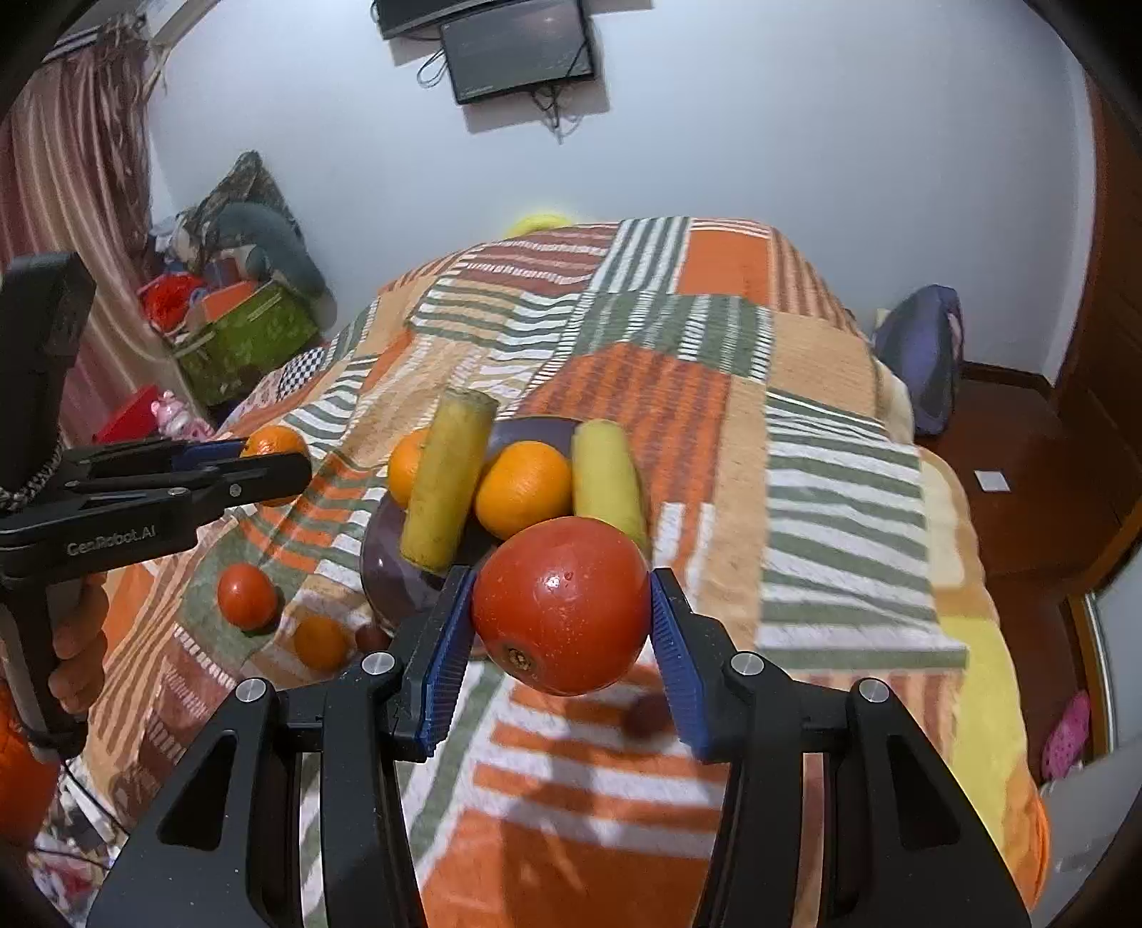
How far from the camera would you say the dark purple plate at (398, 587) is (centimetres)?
Close to 26.4 cm.

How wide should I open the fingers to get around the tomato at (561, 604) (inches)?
1.7 in, roughly.

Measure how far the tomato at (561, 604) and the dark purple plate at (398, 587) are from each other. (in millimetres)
~206 mm

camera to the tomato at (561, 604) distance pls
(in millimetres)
Looks like 92 mm.

